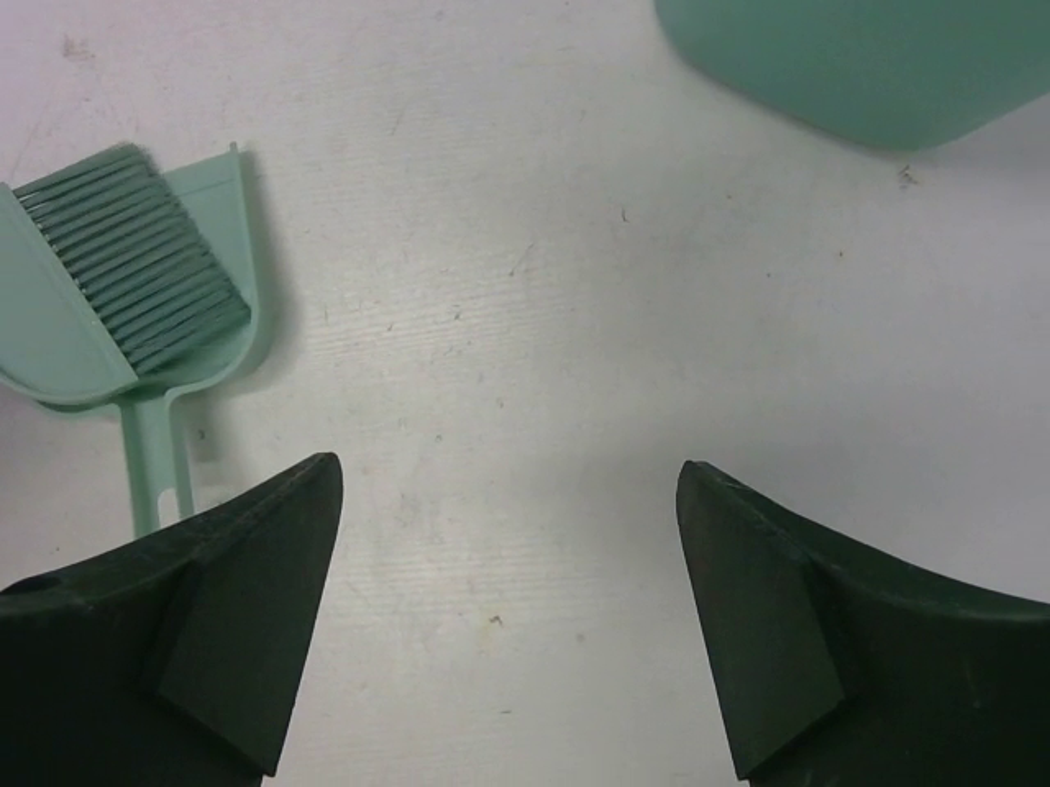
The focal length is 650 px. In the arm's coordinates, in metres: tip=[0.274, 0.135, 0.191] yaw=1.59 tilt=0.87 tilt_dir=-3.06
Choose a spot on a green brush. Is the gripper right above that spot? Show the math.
Green brush: at (115, 287)
Where the gripper would land: (542, 426)
Gap right in the image: about -0.223 m
Gap up in the image: about 0.072 m
Image right, in the arm's axes = (cos(yaw), sin(yaw)) = (cos(1.59), sin(1.59)) = (-0.019, 1.000)
Image up, in the arm's axes = (-sin(yaw), cos(yaw)) = (-1.000, -0.019)
Move = gap right * image right + gap up * image up = -0.223 * (-0.019, 1.000) + 0.072 * (-1.000, -0.019) = (-0.068, -0.224) m
New position = tip + move = (0.274, 0.135) + (-0.068, -0.224) = (0.206, -0.089) m
Length of the move = sqrt((-0.068)^2 + (-0.224)^2) = 0.234 m
Lined up (within 0.02 m)? 0.234 >= 0.02, so no
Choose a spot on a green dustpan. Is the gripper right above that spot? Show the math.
Green dustpan: at (209, 187)
Where the gripper would land: (542, 426)
Gap right in the image: about -0.181 m
Gap up in the image: about 0.128 m
Image right, in the arm's axes = (cos(yaw), sin(yaw)) = (cos(1.59), sin(1.59)) = (-0.019, 1.000)
Image up, in the arm's axes = (-sin(yaw), cos(yaw)) = (-1.000, -0.019)
Move = gap right * image right + gap up * image up = -0.181 * (-0.019, 1.000) + 0.128 * (-1.000, -0.019) = (-0.125, -0.183) m
New position = tip + move = (0.274, 0.135) + (-0.125, -0.183) = (0.149, -0.048) m
Length of the move = sqrt((-0.125)^2 + (-0.183)^2) = 0.222 m
Lined up (within 0.02 m)? 0.222 >= 0.02, so no
